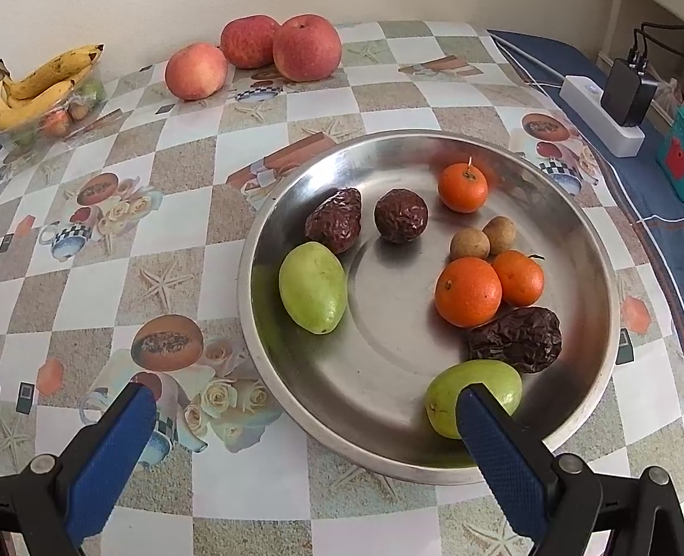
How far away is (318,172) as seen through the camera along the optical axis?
251 mm

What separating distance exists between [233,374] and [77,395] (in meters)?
0.12

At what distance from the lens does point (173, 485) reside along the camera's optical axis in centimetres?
17.1

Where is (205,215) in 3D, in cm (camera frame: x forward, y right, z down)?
(27.4, -10.8, -5.0)

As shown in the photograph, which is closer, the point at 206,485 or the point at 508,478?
the point at 508,478

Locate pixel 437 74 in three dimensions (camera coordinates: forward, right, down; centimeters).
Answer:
(37.1, 11.6, -23.5)

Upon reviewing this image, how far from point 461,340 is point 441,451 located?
7.2 cm

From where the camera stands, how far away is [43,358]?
0.21 metres

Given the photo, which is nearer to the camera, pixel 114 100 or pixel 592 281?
pixel 592 281

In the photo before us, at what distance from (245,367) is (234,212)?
0.12 meters

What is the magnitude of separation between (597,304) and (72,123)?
624 mm

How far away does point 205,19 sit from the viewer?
0.41 meters

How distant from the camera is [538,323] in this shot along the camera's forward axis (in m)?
0.18

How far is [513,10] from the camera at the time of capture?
0.42m

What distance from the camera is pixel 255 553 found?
151 mm

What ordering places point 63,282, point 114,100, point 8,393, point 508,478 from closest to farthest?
1. point 508,478
2. point 8,393
3. point 63,282
4. point 114,100

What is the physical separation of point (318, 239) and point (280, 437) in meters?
0.12

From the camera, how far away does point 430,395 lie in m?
0.17

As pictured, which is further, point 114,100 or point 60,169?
point 114,100

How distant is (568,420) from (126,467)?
0.630 feet

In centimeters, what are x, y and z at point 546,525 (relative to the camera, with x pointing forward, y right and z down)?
(5.5, 4.5, 5.1)

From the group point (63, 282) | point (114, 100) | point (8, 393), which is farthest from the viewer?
point (114, 100)

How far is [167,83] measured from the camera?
0.34 m
